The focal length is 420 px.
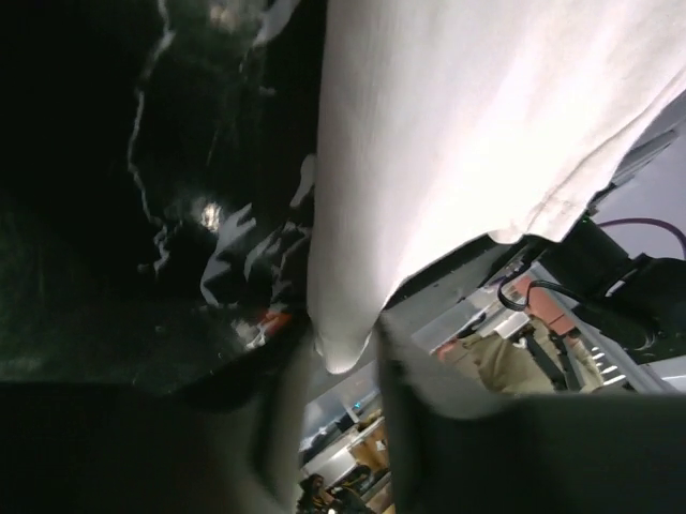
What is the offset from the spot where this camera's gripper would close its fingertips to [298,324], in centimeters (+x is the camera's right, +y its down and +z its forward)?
(-1.1, -0.1, -2.8)

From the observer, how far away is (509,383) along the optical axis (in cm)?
130.9

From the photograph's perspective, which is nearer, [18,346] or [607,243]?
[18,346]

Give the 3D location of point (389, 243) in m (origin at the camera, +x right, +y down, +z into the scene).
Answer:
(0.011, -0.004, 0.100)

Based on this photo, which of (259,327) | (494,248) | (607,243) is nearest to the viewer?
(259,327)

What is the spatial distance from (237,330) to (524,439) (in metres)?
0.11

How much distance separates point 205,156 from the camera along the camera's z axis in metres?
0.06

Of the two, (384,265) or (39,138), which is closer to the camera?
(39,138)

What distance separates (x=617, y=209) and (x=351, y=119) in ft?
2.34

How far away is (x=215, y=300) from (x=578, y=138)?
124mm

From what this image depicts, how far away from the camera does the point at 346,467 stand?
3.437 ft

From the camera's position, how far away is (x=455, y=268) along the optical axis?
0.892 ft

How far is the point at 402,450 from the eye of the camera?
0.07 meters

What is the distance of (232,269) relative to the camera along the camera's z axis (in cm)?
9.5

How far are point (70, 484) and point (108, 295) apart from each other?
0.170 ft

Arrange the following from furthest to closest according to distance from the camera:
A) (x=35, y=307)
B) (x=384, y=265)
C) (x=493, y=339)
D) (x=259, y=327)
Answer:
(x=493, y=339), (x=259, y=327), (x=384, y=265), (x=35, y=307)

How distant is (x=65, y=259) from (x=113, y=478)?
4.3cm

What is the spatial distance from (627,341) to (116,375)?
0.39 m

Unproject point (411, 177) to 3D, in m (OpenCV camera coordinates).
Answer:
(0.014, -0.017, 0.087)

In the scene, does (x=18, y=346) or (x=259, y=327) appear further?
(x=259, y=327)

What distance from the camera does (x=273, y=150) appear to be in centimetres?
7.2

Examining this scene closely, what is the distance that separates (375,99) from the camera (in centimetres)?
6.4

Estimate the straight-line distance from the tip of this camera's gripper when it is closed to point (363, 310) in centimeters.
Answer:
3.6

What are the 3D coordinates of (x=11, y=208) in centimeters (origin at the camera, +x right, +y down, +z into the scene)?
(-4.0, -0.6, 5.0)

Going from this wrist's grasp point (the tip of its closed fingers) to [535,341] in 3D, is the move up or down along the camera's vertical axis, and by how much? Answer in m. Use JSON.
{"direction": "down", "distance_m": 0.242}

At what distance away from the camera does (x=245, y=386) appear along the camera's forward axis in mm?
76

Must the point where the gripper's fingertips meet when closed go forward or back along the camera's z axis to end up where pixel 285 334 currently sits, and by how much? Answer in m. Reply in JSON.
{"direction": "back", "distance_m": 0.038}
